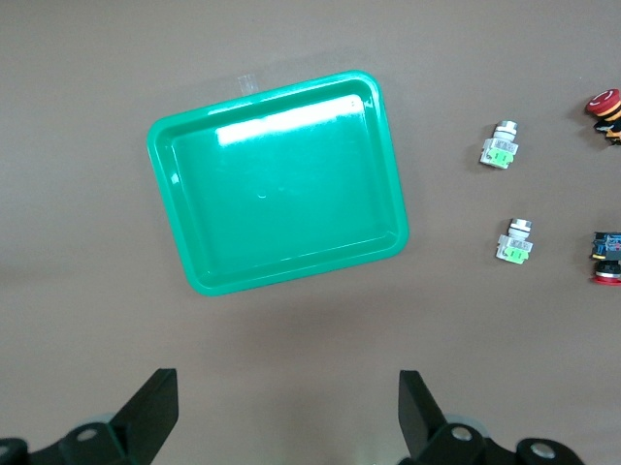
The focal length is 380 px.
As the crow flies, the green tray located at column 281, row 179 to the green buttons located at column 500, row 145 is 310 mm.
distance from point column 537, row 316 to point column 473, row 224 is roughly 186 mm
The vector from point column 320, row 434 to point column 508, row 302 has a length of 375 mm.
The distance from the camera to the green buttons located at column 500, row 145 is 520 mm.
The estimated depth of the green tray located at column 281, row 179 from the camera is 550 mm.
